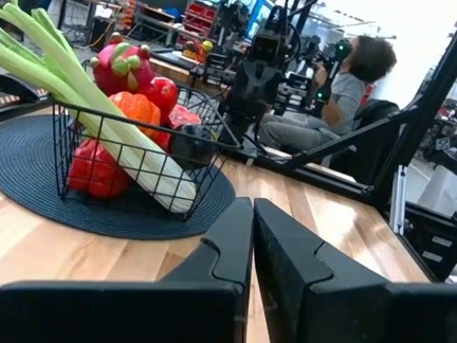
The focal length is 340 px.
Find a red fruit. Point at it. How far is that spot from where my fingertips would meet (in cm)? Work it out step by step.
Where the fingertips would meet: pixel (258, 215), depth ~ 11.0 cm
Red fruit: pixel (162, 93), depth ~ 48.0 cm
Ahead = object depth - fingertip depth = 48.0 - 11.0 = 37.0 cm
Right of the fingertips ~ -10.0 cm
Down from the fingertips ~ -10.5 cm
Total distance = sqrt(ahead**2 + right**2 + down**2) = sqrt(37.0**2 + (-10.0)**2 + (-10.5)**2) = 39.7 cm
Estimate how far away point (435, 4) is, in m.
4.610
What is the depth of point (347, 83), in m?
1.962
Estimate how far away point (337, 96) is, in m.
1.985
